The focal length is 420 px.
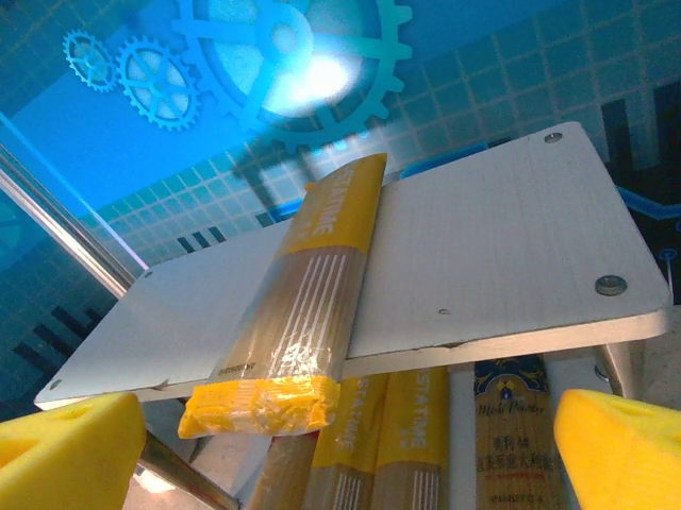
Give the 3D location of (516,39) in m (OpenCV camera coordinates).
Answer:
(0.169, -0.213, 0.400)

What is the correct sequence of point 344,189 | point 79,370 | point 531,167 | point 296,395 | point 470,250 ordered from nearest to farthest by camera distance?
point 296,395
point 470,250
point 531,167
point 344,189
point 79,370

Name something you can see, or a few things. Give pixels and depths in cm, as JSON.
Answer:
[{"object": "white-boarded metal-legged shelf", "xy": [479, 266], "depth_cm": 23.8}]

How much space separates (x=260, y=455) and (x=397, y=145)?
461 mm

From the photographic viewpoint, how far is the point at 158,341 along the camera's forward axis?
362 mm

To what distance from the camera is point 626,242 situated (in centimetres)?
20.0

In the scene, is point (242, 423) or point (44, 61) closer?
point (242, 423)

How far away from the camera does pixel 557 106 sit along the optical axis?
0.429m

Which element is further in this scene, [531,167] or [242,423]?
[531,167]

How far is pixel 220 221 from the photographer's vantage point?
27.51 inches

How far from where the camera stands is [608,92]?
0.405 meters

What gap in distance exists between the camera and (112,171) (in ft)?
2.289

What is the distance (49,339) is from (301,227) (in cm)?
69.7

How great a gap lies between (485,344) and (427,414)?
31.1cm

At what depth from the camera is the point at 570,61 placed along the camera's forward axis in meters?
0.398

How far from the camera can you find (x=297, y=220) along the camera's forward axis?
0.355 metres

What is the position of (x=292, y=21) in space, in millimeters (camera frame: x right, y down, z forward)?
(-55, -262, 455)

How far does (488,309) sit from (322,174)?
0.404m
